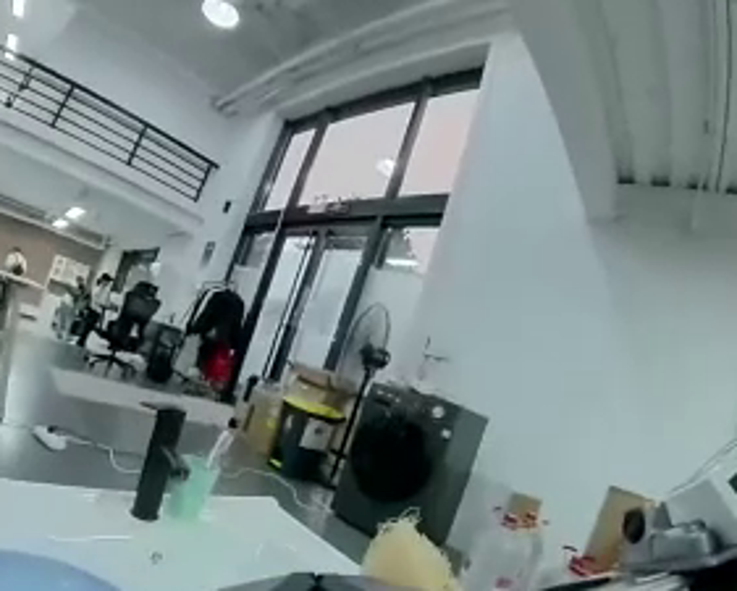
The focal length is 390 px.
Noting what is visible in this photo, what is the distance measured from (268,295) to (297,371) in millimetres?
1528

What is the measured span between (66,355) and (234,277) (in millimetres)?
2374

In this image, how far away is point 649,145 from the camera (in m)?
2.09

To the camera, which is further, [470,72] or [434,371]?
[470,72]

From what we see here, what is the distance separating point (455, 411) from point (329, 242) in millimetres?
2975

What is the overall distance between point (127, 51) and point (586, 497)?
280.62 inches

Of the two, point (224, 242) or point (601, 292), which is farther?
point (224, 242)

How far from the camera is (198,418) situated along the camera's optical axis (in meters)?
3.19

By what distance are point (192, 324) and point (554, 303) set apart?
3669 millimetres

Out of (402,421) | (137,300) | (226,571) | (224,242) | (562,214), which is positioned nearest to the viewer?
(226,571)

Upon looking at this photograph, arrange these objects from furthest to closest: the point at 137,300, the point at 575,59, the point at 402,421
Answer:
the point at 137,300 → the point at 402,421 → the point at 575,59

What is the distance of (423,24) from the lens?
13.140 feet

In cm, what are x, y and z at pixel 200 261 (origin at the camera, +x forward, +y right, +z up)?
(528.4, -230.0, 53.6)

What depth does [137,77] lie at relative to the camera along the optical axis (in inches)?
196.64

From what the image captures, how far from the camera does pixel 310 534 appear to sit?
1.962 feet

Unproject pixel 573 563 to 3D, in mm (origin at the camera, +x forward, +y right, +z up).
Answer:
(1517, 1011, -1191)

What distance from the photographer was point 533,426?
2.30m

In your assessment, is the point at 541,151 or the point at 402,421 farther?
the point at 541,151

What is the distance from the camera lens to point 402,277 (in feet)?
12.44

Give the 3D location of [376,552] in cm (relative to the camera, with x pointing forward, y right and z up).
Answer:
(13.5, 0.6, -10.0)

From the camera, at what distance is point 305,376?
3379mm

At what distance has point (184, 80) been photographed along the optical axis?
216.95 inches

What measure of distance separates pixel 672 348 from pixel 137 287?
15.891 ft
